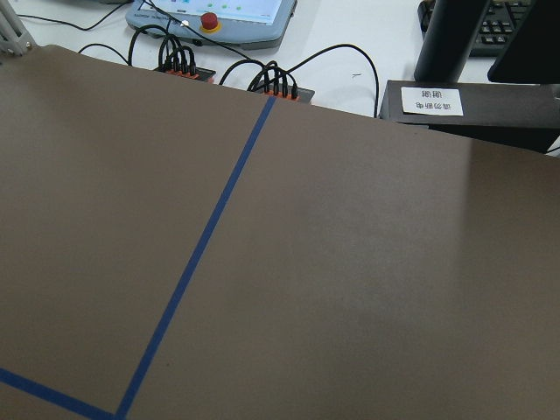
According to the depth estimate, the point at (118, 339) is 382 mm from the camera.
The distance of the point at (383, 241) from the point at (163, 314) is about 233 mm.
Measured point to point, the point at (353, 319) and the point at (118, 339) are 223 mm apart.
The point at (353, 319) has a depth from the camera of 384 mm.
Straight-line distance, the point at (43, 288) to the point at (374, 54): 610 mm.
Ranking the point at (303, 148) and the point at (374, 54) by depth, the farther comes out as the point at (374, 54).
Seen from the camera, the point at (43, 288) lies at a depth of 411 mm.
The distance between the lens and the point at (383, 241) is 422 mm.
